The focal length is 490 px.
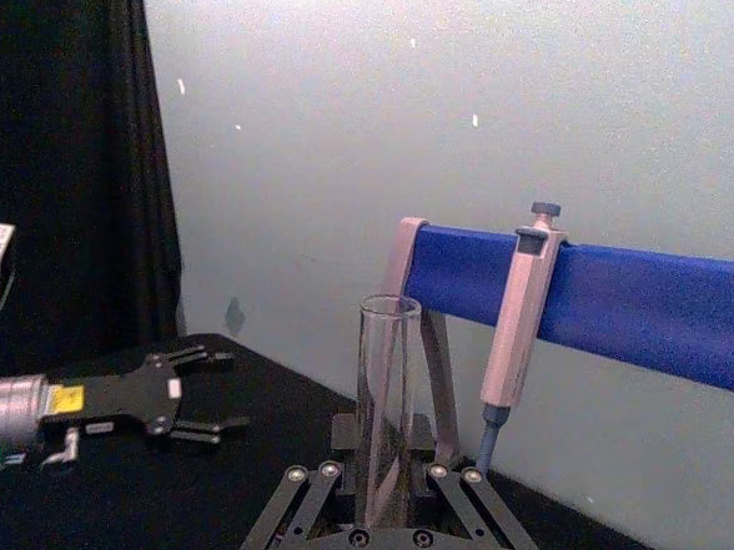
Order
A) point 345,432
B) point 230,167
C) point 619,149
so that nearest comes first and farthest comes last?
point 345,432 → point 619,149 → point 230,167

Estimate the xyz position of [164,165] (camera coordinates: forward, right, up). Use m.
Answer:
(0.957, -0.400, 0.217)

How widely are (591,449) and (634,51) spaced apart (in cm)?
34.0

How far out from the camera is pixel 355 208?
2.043 ft

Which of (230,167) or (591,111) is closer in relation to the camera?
(591,111)

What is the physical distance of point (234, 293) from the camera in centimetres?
87.3

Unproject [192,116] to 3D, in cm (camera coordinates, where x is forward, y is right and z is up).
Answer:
(86.7, -31.1, 28.3)

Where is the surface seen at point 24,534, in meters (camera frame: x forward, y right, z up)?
(0.422, -0.301, -0.228)

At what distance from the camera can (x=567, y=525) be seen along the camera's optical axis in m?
0.443

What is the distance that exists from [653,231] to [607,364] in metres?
0.121

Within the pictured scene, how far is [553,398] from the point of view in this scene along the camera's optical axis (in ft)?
1.541

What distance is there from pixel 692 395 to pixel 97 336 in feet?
3.240

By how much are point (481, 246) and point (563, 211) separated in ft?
0.373

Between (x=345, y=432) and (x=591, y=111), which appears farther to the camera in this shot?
(x=591, y=111)

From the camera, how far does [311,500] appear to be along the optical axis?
0.403 feet

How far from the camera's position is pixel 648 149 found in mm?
382

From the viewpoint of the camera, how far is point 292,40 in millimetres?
651

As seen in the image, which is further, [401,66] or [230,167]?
[230,167]

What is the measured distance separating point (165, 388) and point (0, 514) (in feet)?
0.721

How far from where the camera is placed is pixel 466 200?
19.95 inches

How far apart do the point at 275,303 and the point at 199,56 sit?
0.439m

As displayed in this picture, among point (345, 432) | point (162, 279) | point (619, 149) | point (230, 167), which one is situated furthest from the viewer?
point (162, 279)

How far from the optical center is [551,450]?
479 mm
